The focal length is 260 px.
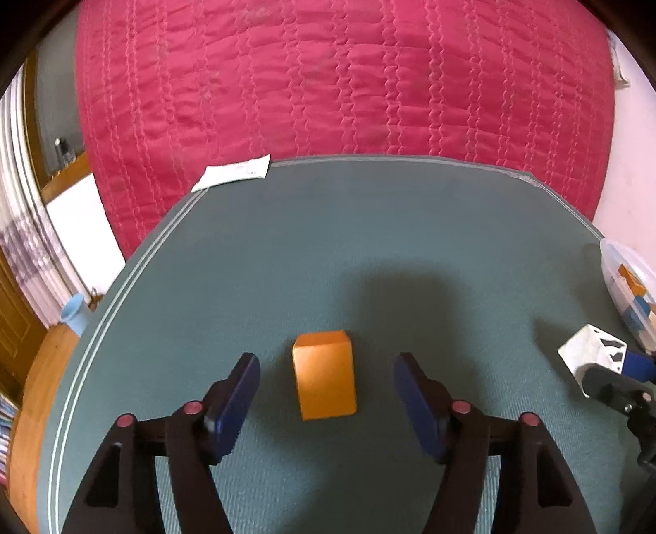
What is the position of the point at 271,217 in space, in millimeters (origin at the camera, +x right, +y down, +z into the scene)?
(-66, -59, 292)

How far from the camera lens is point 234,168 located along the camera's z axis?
463 millimetres

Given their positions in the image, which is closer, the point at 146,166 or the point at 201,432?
the point at 201,432

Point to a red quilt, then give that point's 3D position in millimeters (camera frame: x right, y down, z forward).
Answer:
[348, 81], at (41, -386, 426)

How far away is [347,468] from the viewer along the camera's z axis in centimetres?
9.4

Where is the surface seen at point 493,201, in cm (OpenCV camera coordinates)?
(24.7, -10.3, 31.6)

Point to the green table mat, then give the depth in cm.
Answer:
[368, 230], 25.5 cm

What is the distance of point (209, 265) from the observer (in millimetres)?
228

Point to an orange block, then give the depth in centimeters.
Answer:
[324,377], 11.4 centimeters

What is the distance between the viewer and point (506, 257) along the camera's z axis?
8.40 inches

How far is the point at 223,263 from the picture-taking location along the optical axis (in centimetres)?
22.9

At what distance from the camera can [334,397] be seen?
4.47 inches

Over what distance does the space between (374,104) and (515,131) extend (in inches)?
14.86

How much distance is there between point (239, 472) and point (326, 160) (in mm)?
484

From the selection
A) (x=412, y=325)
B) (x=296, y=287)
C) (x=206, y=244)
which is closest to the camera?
(x=412, y=325)

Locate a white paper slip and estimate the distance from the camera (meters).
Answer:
(234, 174), 0.435 meters

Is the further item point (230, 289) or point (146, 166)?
point (146, 166)

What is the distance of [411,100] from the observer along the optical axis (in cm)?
44.6

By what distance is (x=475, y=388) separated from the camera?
11.9cm

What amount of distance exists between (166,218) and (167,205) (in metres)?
0.292

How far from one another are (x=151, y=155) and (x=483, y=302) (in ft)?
2.340
